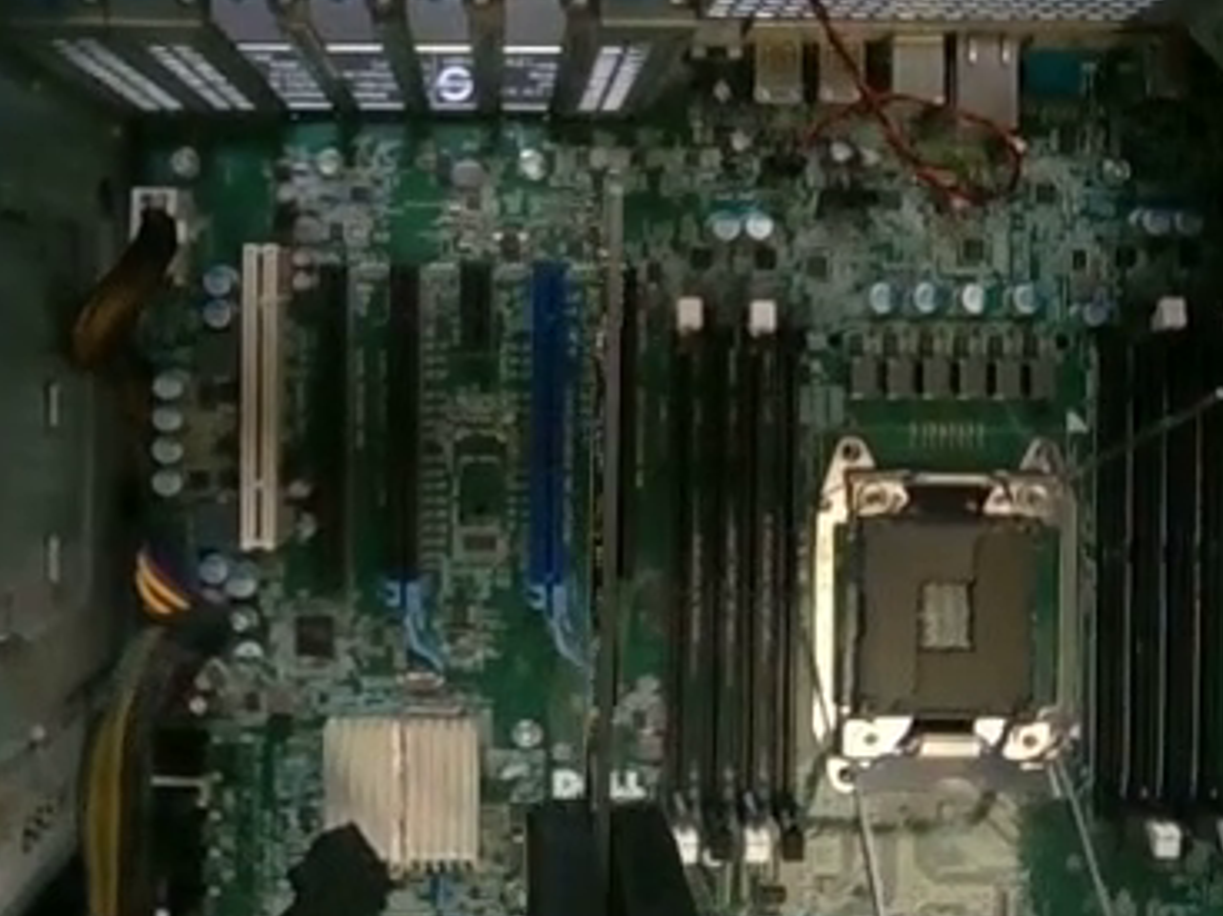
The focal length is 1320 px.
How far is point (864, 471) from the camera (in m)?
0.379
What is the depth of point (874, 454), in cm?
38.3
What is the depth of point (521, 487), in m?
0.383
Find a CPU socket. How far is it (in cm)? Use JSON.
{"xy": [944, 614], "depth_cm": 38.2}
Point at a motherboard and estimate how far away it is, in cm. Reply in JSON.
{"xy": [751, 458], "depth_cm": 37.9}
